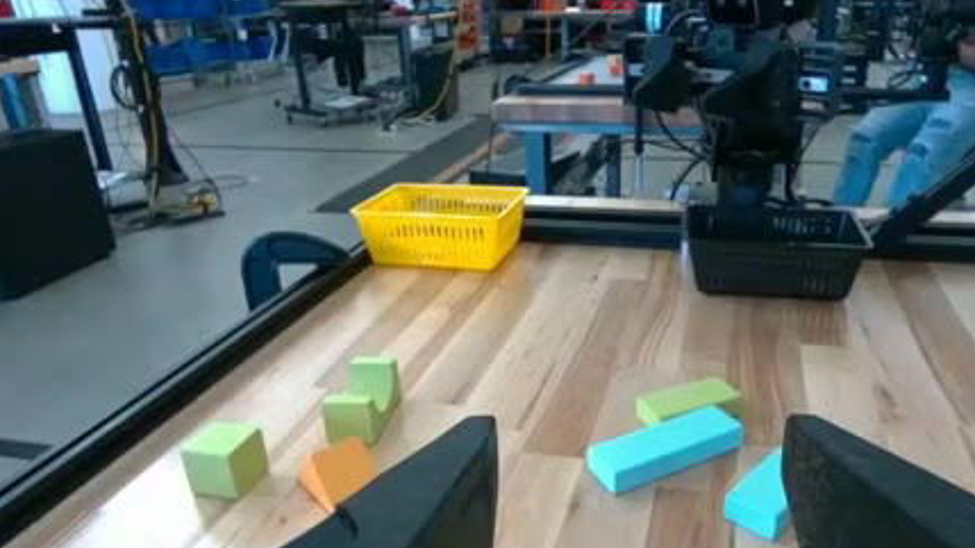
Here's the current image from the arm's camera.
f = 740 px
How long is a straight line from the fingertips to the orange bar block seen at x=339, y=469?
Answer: The orange bar block seen at x=339, y=469 is 31.9 cm away.
